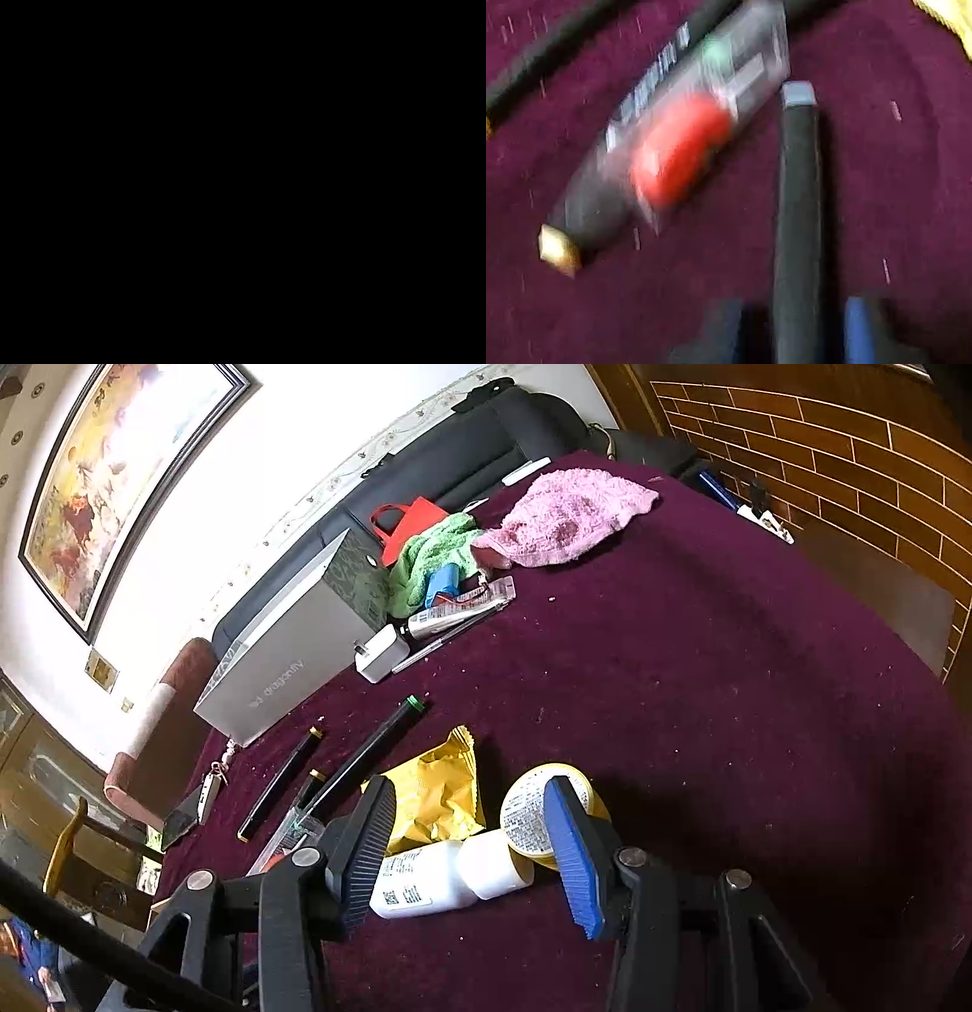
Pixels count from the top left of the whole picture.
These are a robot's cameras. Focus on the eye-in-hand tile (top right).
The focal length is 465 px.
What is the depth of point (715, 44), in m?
0.158
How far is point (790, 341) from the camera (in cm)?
11.1
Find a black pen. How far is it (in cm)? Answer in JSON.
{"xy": [800, 196], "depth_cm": 13.6}
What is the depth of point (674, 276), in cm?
13.7
